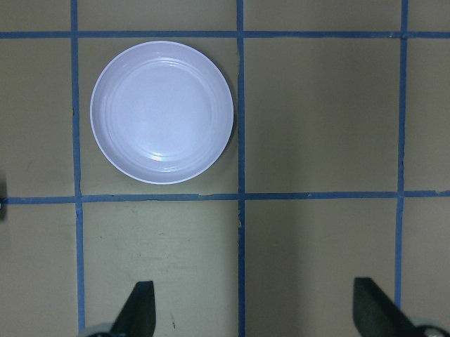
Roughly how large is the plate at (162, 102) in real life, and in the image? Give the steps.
Physical size ≈ 20.1 cm
Edge pixels: (90, 112), (233, 112)
Size in pixels = 233 − 90 = 143 px
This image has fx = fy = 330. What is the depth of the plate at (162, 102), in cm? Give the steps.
Depth = focal length × physical size ÷ size in pixels = 330 × 20.1 ÷ 143 = 46.4 cm
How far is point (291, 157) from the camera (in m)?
0.491
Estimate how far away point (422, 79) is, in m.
0.491
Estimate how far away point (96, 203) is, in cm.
48.8
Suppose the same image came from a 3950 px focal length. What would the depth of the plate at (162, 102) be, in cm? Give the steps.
Depth = focal length × physical size ÷ size in pixels = 3950 × 20.1 ÷ 143 = 555.2 cm
